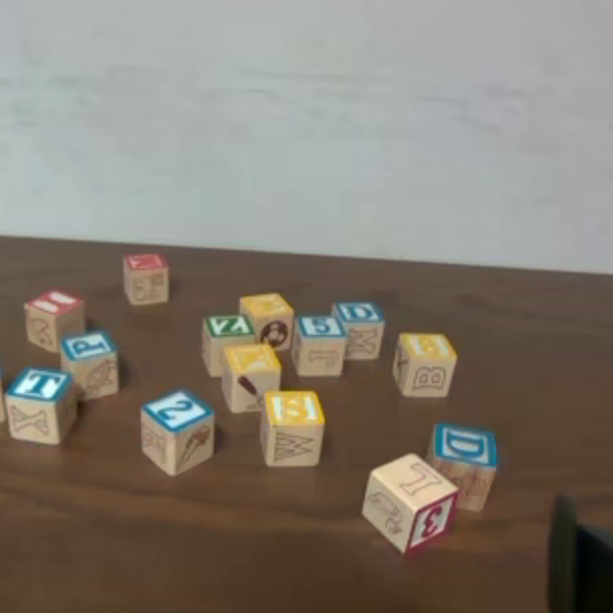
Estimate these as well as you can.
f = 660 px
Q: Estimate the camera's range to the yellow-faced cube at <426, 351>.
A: Around 40.7 centimeters.
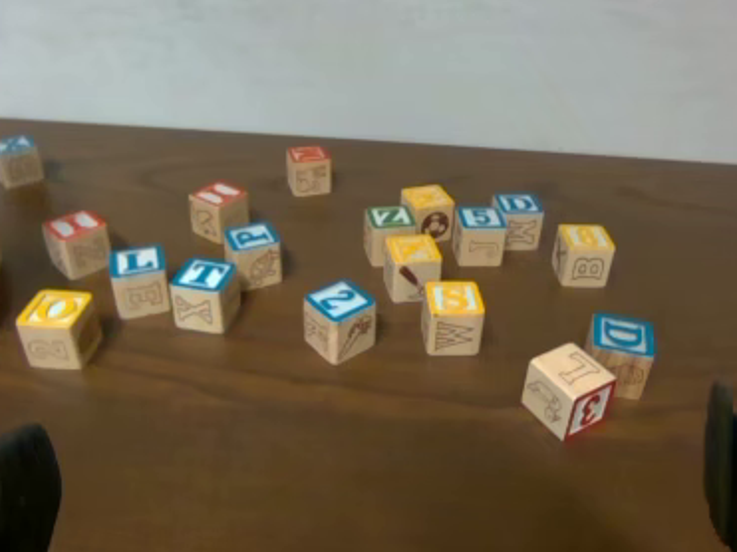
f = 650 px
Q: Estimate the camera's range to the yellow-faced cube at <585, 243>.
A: Around 40.7 centimeters.
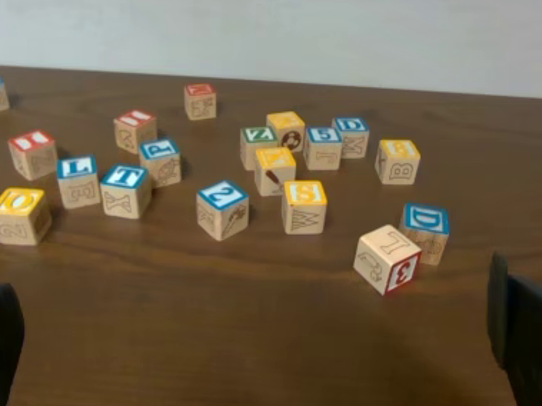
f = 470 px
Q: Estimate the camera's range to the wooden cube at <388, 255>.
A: Around 30.3 centimeters.
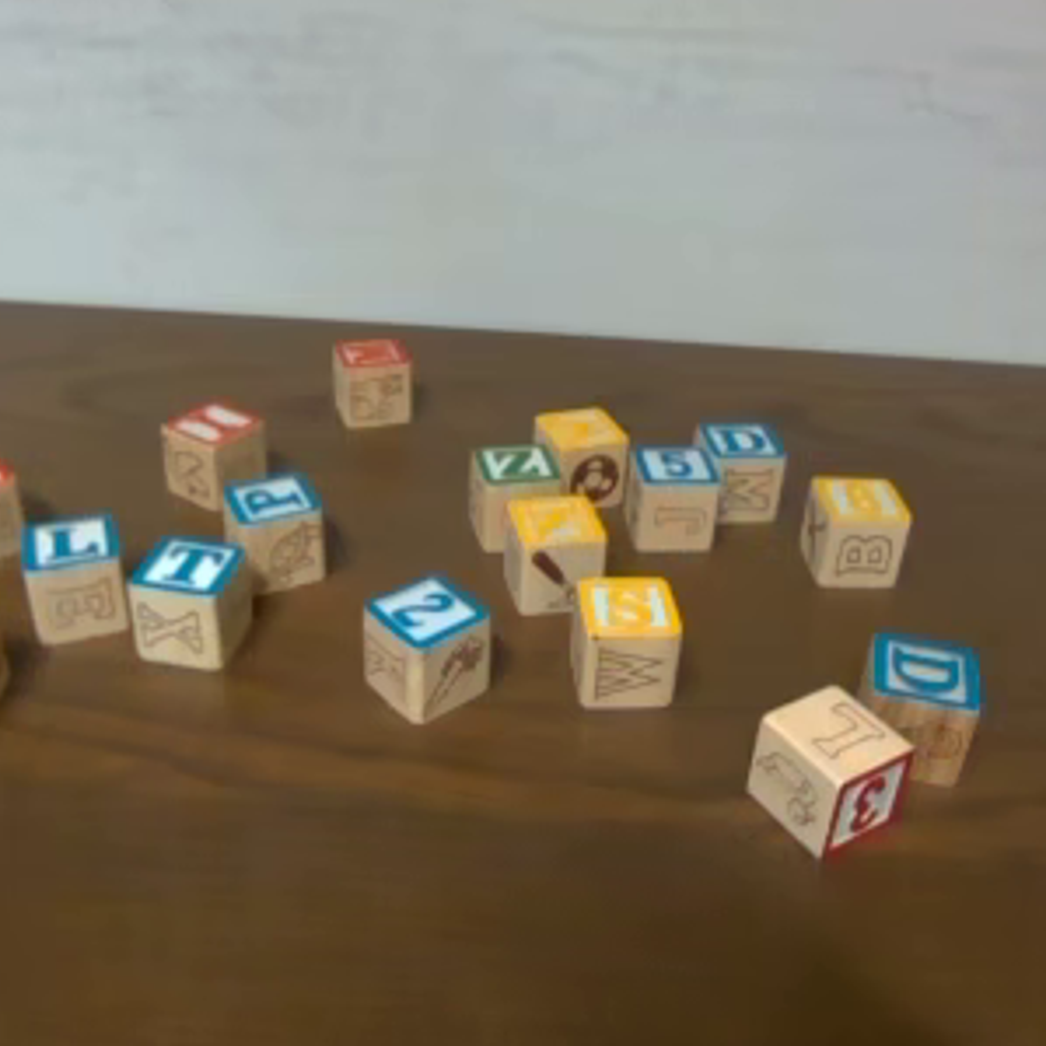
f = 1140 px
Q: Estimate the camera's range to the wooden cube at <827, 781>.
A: Around 30.0 centimeters.
